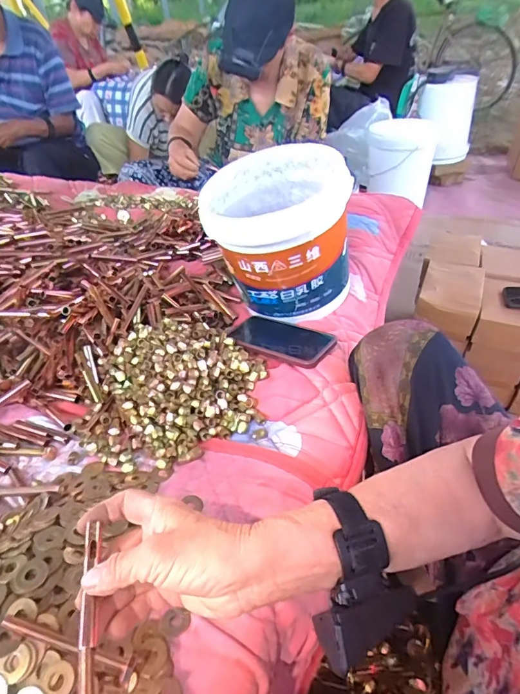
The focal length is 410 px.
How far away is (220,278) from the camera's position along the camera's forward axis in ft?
2.476

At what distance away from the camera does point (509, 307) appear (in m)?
0.953

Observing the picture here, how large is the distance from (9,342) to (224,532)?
52.0 cm

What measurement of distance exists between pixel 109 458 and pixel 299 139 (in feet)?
4.315

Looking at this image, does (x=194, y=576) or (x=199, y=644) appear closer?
(x=194, y=576)

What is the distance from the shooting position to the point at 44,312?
61.5 cm

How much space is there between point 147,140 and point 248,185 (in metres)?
1.727

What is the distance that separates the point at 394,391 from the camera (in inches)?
18.13

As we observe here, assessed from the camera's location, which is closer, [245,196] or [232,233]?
[232,233]

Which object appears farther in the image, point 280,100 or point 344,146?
point 344,146

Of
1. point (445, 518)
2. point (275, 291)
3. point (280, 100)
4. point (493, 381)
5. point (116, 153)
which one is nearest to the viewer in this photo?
point (445, 518)

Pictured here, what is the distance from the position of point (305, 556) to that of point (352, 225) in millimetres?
756

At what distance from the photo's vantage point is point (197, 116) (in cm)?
140.3

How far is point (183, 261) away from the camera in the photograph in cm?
85.0

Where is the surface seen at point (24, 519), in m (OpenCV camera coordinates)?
(-0.237, 0.173, 0.413)

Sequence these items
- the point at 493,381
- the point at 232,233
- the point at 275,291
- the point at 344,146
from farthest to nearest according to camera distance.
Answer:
the point at 344,146 > the point at 493,381 > the point at 275,291 > the point at 232,233

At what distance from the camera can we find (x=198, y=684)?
0.307 meters

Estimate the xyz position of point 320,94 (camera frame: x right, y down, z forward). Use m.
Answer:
(0.200, -0.831, 1.352)

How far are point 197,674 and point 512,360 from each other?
38.64 inches

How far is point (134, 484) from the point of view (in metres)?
0.452

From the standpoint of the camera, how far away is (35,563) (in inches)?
13.84

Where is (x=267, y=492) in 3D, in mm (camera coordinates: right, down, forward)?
(8, 147, 417)

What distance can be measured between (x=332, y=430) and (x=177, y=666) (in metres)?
0.274
